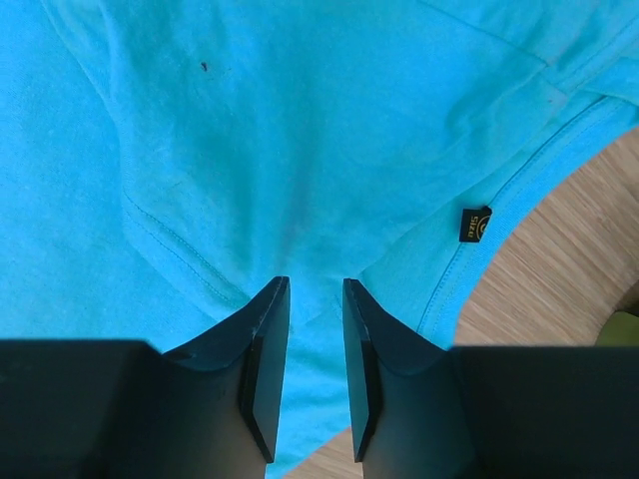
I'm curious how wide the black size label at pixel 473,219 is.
1.3 centimeters

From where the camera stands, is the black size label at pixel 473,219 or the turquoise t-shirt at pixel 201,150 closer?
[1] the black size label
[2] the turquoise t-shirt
[2] the turquoise t-shirt

